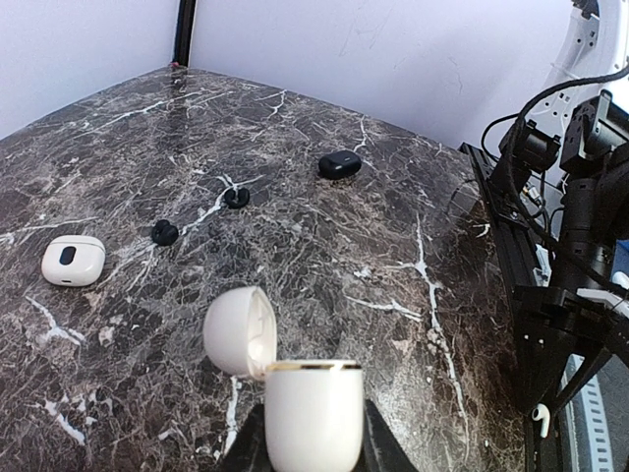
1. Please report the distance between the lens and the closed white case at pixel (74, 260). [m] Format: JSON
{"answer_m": 0.212}
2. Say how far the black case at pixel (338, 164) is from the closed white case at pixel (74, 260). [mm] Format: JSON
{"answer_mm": 312}
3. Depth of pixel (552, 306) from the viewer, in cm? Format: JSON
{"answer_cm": 19.8}
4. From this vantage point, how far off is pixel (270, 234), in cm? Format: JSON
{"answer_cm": 31.9}
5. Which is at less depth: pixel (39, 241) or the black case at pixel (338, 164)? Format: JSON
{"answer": "pixel (39, 241)"}
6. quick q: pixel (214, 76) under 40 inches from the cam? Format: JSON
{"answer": true}
